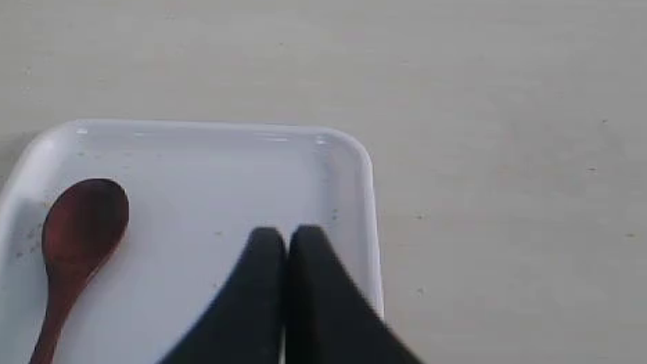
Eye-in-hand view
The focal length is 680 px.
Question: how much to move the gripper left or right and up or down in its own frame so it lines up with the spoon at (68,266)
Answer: Left by 103mm / down by 115mm.

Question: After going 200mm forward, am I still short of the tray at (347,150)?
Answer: Yes.

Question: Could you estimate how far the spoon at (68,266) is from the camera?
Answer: 318mm.

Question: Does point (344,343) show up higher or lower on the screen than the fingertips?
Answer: Lower.

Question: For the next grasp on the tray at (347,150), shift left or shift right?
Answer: Right.

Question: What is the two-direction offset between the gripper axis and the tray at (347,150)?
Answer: Right by 33mm / down by 99mm.

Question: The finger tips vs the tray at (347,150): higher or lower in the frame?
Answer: Lower.

